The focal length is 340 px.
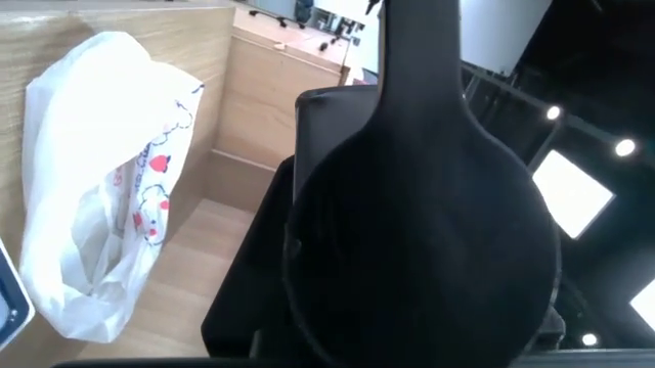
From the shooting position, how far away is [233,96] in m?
0.772

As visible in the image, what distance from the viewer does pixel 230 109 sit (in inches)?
30.91

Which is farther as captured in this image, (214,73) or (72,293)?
(214,73)

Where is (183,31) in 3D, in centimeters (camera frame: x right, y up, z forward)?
(-20.9, 21.9, 48.8)

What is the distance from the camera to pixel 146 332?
21.34 inches

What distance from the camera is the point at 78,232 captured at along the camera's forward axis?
38.6cm

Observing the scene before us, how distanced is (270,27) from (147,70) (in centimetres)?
58.5

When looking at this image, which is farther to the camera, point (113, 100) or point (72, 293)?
point (72, 293)

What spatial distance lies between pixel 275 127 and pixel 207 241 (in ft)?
1.011

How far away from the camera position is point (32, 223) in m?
0.285

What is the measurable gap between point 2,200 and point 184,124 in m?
0.190

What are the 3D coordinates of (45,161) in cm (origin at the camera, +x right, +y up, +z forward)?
(-23.3, 1.6, 27.3)

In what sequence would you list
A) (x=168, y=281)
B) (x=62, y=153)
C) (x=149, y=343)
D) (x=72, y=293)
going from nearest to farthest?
(x=62, y=153) → (x=72, y=293) → (x=149, y=343) → (x=168, y=281)

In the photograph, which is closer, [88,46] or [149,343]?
[88,46]

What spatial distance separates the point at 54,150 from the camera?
0.272 metres

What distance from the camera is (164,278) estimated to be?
0.635 metres

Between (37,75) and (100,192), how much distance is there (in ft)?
0.568

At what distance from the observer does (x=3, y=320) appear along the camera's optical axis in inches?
9.27

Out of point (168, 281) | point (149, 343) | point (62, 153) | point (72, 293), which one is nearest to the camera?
point (62, 153)

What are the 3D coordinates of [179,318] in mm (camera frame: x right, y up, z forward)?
(-257, -244, 580)

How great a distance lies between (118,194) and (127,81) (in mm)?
209

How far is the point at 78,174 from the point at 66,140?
30mm

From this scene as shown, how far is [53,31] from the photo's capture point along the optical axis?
0.274 m
